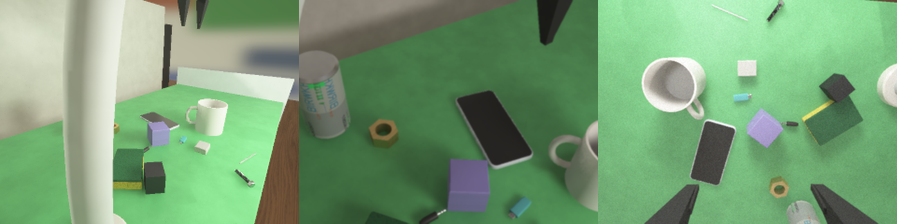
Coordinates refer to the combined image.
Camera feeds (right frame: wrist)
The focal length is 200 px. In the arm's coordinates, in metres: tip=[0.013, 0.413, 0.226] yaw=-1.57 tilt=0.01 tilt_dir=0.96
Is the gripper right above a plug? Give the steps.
Plug: at (742, 97)
Going straight down, the gripper lands at: (746, 99)
Gap right in the image: about -0.009 m
Gap up in the image: about 0.005 m
Image right, in the arm's axes = (cos(yaw), sin(yaw)) = (cos(-1.57), sin(-1.57)) = (0.001, -1.000)
Image up, in the arm's axes = (-sin(yaw), cos(yaw)) = (1.000, 0.001)
Move = gap right * image right + gap up * image up = -0.009 * (0.001, -1.000) + 0.005 * (1.000, 0.001) = (0.005, 0.009) m
Target = tip + move = (0.013, 0.413) + (0.005, 0.009) = (0.018, 0.422) m
Distance to move = sqrt(0.005^2 + 0.009^2) = 0.010 m
Lined up (within 0.02 m)? 0.010 < 0.02, so yes
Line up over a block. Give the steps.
Block: at (764, 128)
Going straight down, the gripper lands at: (746, 99)
Gap right in the image: about 0.034 m
Gap up in the image: about -0.048 m
Image right, in the arm's axes = (cos(yaw), sin(yaw)) = (cos(-1.57), sin(-1.57)) = (0.001, -1.000)
Image up, in the arm's axes = (-sin(yaw), cos(yaw)) = (1.000, 0.001)
Move = gap right * image right + gap up * image up = 0.034 * (0.001, -1.000) + (-0.048) * (1.000, 0.001) = (-0.048, -0.034) m
Target = tip + move = (0.013, 0.413) + (-0.048, -0.034) = (-0.035, 0.379) m
Distance to move = sqrt((-0.048)^2 + (-0.034)^2) = 0.059 m
Lined up to begin with (within 0.02 m)? 0.059 >= 0.02, so no
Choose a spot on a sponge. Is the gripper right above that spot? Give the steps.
Sponge: at (832, 119)
Going straight down, the gripper lands at: (746, 99)
Gap right in the image: about 0.175 m
Gap up in the image: about -0.038 m
Image right, in the arm's axes = (cos(yaw), sin(yaw)) = (cos(-1.57), sin(-1.57)) = (0.001, -1.000)
Image up, in the arm's axes = (-sin(yaw), cos(yaw)) = (1.000, 0.001)
Move = gap right * image right + gap up * image up = 0.175 * (0.001, -1.000) + (-0.038) * (1.000, 0.001) = (-0.038, -0.175) m
Target = tip + move = (0.013, 0.413) + (-0.038, -0.175) = (-0.025, 0.238) m
Distance to move = sqrt((-0.038)^2 + (-0.175)^2) = 0.179 m
Lined up (within 0.02 m)? 0.179 >= 0.02, so no
